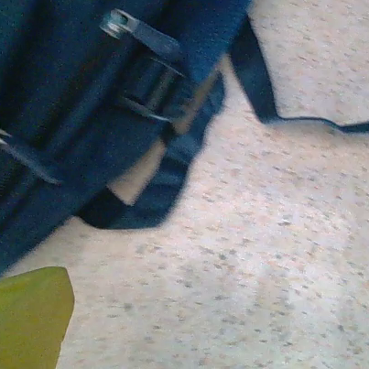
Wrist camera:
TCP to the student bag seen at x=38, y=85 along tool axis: 0.099 m
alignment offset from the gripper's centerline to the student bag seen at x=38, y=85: left by 0.094 m, up by 0.025 m
